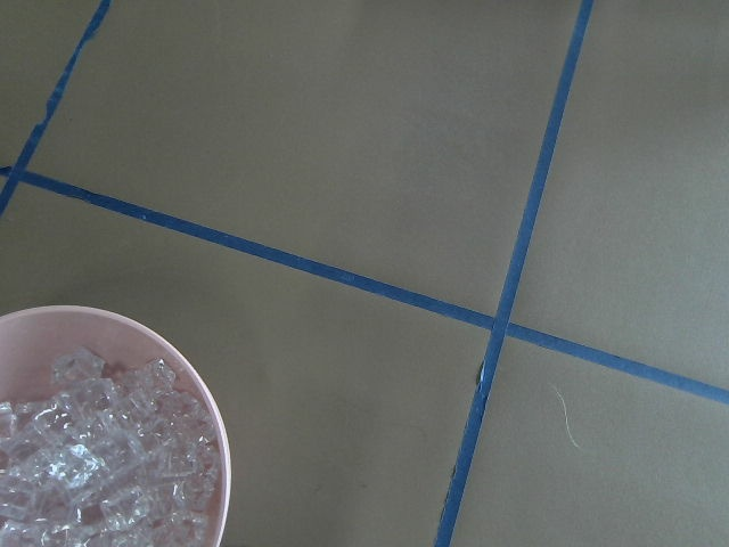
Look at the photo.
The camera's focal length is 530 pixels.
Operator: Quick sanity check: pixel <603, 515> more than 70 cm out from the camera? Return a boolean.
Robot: False
